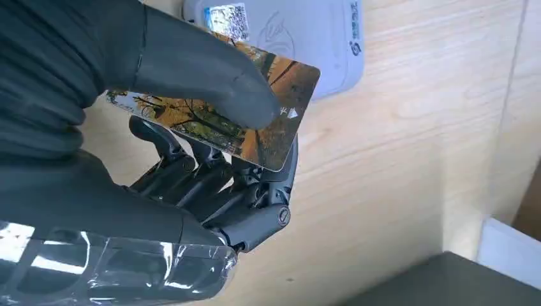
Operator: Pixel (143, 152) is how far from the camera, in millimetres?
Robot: 207 mm.
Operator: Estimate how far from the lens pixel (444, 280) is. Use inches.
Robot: Roughly 13.4 in.
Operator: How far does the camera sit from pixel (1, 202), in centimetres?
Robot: Approximately 5.4 cm.
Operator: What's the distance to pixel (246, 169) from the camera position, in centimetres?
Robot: Somewhere near 12.7 cm.
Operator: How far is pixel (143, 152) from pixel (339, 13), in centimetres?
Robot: I get 17.4 cm.
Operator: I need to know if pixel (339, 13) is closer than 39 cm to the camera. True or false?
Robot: true
